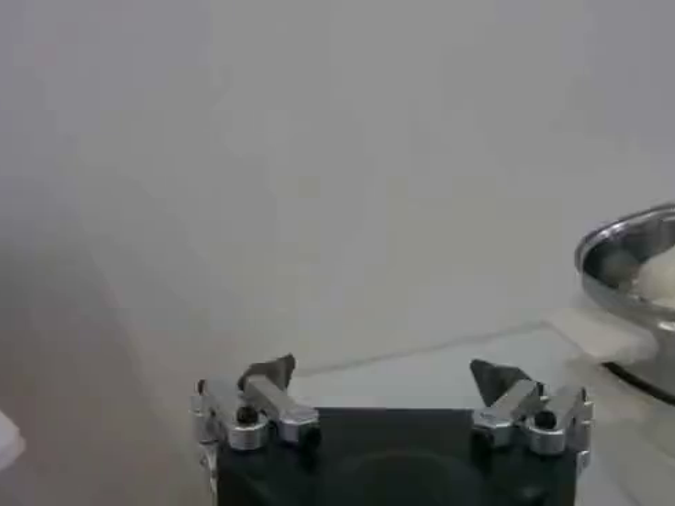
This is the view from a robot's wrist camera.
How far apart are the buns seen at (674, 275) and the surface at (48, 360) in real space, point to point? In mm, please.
~928 millimetres

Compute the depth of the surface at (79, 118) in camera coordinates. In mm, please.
~680 millimetres

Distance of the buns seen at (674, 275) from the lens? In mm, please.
~404 millimetres

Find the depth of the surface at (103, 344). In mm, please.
~795 millimetres

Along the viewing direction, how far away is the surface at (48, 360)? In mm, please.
~813 millimetres

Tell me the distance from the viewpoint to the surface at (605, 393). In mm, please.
~340 millimetres

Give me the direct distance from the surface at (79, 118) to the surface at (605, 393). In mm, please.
~743 millimetres

